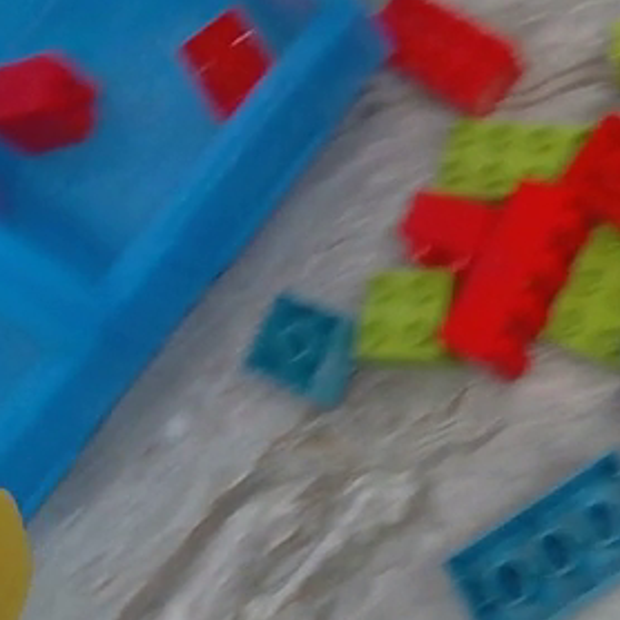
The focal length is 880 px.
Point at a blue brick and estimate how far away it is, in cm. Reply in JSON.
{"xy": [598, 527], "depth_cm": 25.7}
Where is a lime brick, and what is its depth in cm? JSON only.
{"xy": [618, 282], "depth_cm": 29.6}
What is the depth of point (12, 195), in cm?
40.5
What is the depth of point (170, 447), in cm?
33.9
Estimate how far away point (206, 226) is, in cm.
32.3
